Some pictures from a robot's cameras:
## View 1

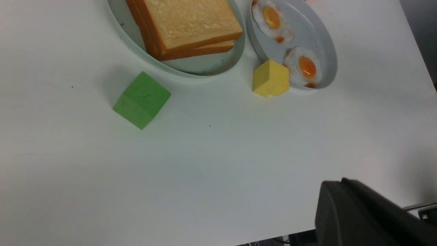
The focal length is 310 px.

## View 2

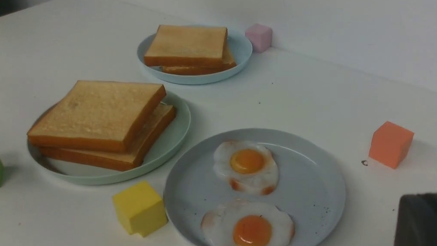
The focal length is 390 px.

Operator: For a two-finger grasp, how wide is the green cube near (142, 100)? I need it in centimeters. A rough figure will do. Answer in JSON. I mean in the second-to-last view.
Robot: {"answer_cm": 4}
